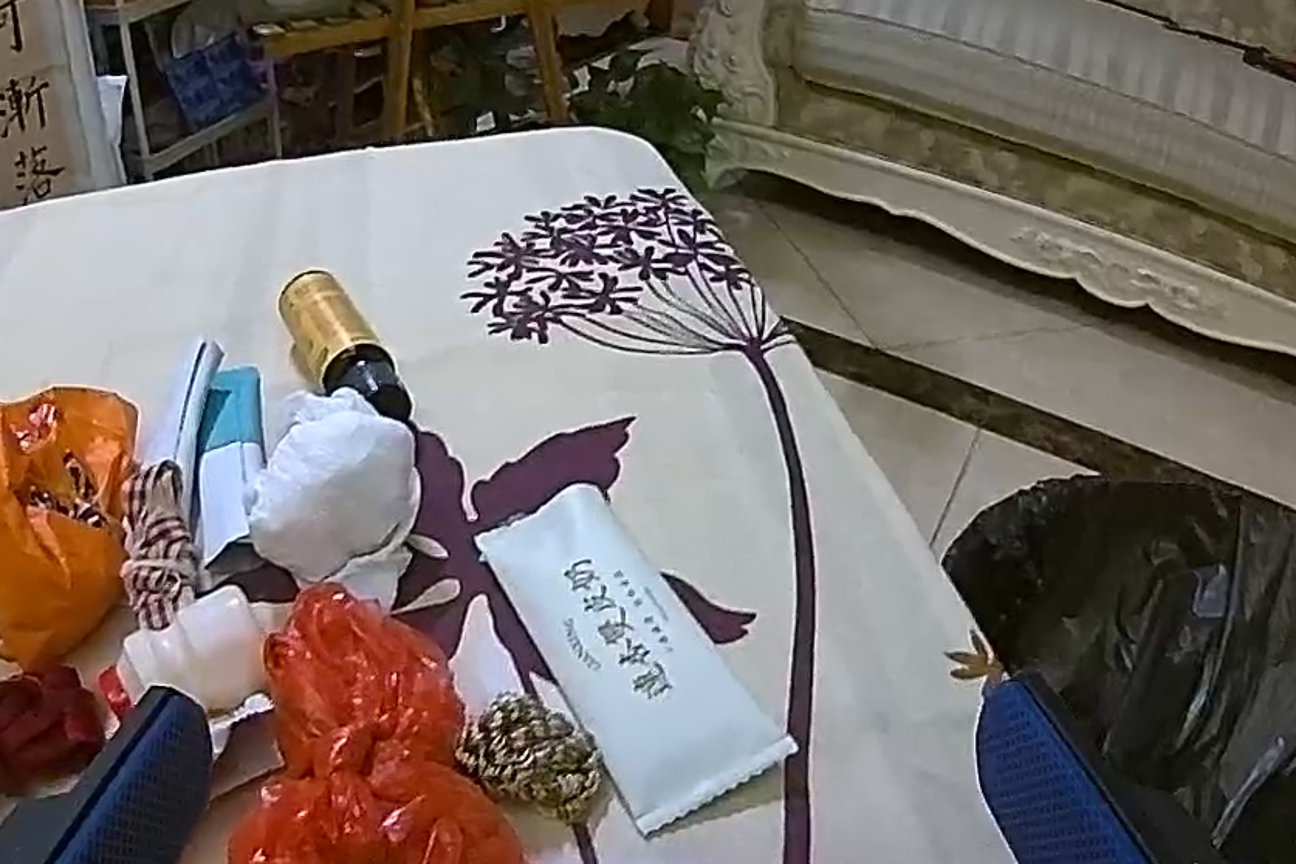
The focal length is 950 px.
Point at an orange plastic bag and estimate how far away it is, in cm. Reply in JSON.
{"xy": [39, 525], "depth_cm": 20.1}
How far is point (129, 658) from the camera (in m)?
0.18
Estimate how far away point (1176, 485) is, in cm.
37.3
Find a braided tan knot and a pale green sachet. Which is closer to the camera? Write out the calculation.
Braided tan knot: at (531, 757), depth ≈ 17.9 cm
Pale green sachet: at (634, 680), depth ≈ 20.0 cm
Depths: 17.9 < 20.0
Closer to the camera: braided tan knot
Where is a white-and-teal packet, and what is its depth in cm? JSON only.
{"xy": [228, 445], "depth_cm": 26.0}
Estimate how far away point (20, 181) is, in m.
0.94
